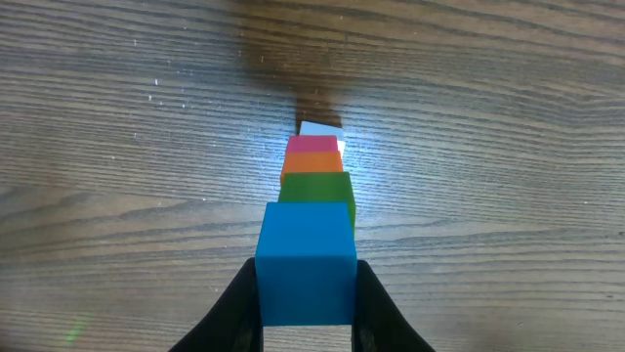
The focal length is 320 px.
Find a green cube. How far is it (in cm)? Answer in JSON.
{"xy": [311, 186], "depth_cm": 11.4}
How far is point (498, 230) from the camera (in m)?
0.230
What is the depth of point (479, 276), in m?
0.248
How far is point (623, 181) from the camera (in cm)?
21.2
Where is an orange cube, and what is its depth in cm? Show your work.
Position in the image: (319, 161)
Edge pixels: (283, 167), (339, 157)
Span in pixels = sqrt((339 - 283)^2 + (167 - 157)^2) = 57 px
Real span ≈ 2.5 cm
Depth = focal length * real span / span in pixels = 320 * 2.5 / 57 = 14.0 cm
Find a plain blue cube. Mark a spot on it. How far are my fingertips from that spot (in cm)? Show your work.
Where the fingertips would meet: pixel (312, 277), depth ≈ 9.9 cm
Plain blue cube: pixel (307, 248), depth ≈ 8.2 cm
Ahead = object depth - fingertip depth = 8.2 - 9.9 = -1.7 cm
Right of the fingertips ≈ -0.1 cm
Down from the fingertips ≈ -1.3 cm
Distance = sqrt(ahead^2 + right^2 + down^2) = sqrt((-1.7)^2 + (-0.1)^2 + (-1.3)^2) = 2.1 cm
